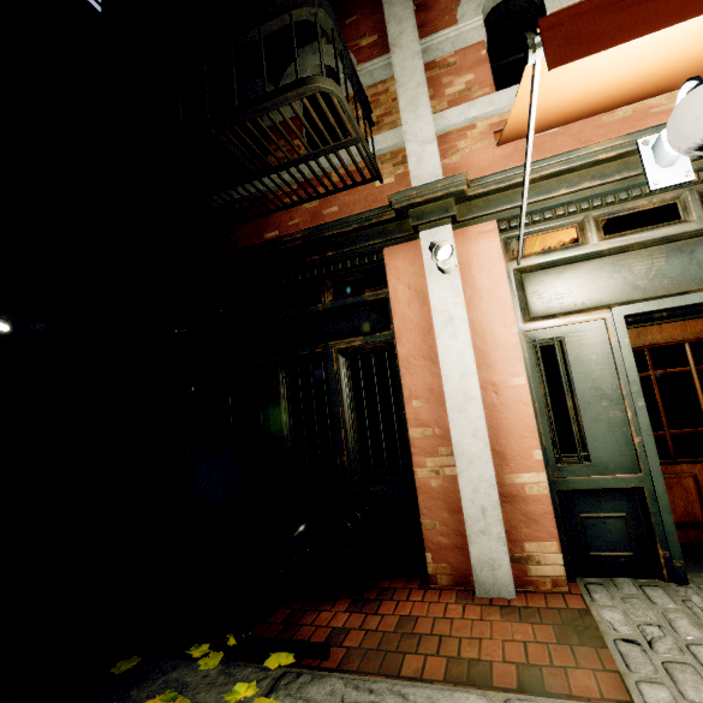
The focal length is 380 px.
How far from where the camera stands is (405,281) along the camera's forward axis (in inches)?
146

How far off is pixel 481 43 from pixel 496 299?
2551mm

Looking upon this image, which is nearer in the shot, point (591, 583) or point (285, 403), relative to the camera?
point (591, 583)

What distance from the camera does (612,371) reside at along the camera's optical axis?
320cm

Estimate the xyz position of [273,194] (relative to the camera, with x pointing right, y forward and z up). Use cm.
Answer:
(-80, 392, 162)

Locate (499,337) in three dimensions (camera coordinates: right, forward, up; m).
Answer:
(1.29, 3.36, 0.13)

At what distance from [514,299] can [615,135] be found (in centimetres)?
156

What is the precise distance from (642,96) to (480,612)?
4143mm

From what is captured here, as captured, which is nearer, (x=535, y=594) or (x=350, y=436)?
(x=535, y=594)

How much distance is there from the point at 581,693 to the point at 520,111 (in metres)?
3.37

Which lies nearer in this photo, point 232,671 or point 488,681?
point 488,681

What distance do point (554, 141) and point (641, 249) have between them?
1194 mm

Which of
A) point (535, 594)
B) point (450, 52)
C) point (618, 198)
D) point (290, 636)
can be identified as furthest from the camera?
point (450, 52)

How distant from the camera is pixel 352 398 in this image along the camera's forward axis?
4.00m

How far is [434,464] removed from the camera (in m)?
3.42

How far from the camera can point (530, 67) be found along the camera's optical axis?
1.95 meters

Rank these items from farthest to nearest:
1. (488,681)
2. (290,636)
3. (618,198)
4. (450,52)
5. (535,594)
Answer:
1. (450,52)
2. (618,198)
3. (535,594)
4. (290,636)
5. (488,681)

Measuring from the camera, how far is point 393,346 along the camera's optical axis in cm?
384

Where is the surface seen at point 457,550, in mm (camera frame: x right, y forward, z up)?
(896, 3285, -1683)

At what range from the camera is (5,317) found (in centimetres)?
354

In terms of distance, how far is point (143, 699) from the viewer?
7.38 feet

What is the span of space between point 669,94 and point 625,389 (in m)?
2.43

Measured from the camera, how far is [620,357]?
3161 millimetres
